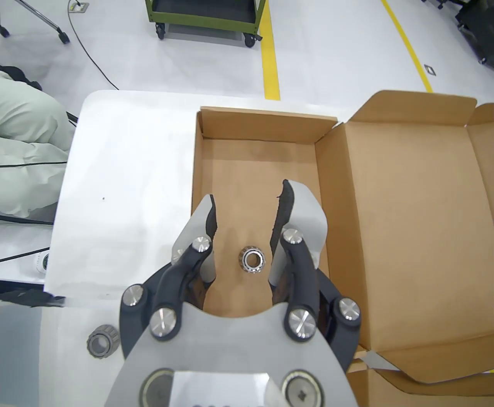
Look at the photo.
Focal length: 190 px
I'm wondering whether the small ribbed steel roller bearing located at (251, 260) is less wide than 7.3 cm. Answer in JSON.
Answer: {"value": true}
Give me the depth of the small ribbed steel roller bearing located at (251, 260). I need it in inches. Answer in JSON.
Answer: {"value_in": 10.5}
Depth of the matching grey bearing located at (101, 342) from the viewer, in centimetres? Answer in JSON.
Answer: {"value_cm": 21.8}
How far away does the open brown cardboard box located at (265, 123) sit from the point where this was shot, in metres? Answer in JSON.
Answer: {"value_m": 0.273}
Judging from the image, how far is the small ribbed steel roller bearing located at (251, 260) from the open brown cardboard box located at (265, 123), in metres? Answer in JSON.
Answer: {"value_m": 0.201}
